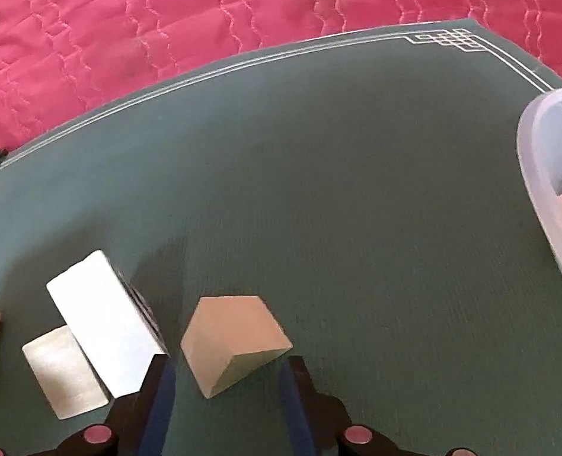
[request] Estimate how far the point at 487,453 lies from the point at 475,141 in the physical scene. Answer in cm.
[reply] 16.6 cm
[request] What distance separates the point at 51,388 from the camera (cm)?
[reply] 11.9 cm
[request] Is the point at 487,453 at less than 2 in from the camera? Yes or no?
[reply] no
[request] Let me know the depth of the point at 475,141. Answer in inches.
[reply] 7.5 in
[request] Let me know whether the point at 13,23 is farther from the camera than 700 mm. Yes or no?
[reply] no
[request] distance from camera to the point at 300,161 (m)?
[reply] 0.209 m
